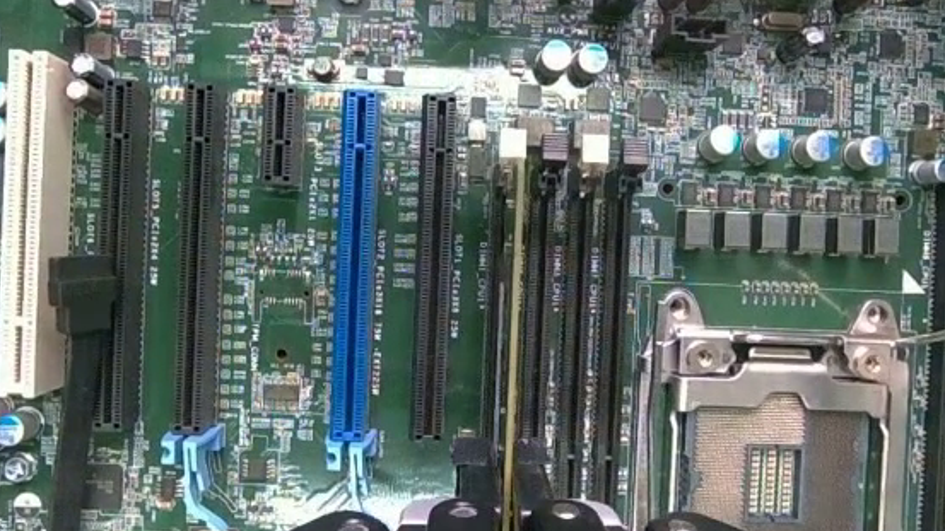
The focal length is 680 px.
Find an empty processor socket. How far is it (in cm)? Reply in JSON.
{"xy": [778, 460], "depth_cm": 18.4}
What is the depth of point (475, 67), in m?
0.183
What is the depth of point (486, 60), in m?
0.183
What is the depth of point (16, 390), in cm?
16.4
